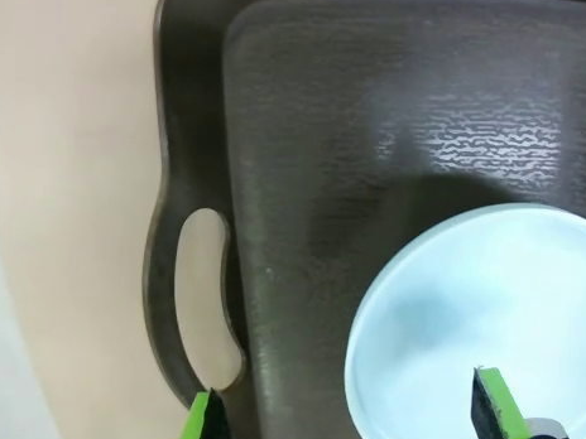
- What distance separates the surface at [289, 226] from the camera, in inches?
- 7.4 inches.
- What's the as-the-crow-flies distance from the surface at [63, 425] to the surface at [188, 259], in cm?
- 13.5 centimeters.
